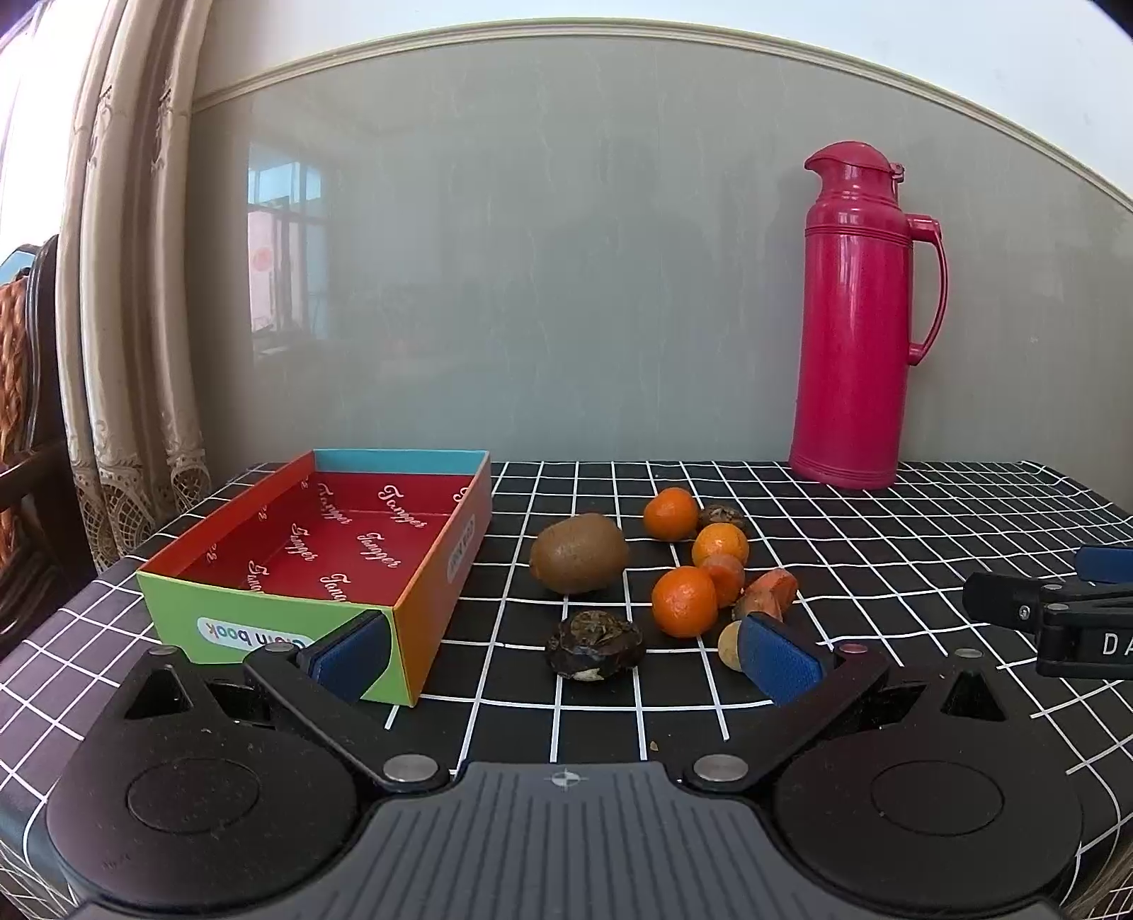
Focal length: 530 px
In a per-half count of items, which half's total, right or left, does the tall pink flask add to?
right
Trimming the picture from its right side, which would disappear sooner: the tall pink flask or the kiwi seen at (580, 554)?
the tall pink flask
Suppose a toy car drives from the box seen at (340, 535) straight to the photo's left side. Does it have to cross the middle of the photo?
no
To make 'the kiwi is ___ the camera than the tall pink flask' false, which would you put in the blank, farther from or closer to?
farther from
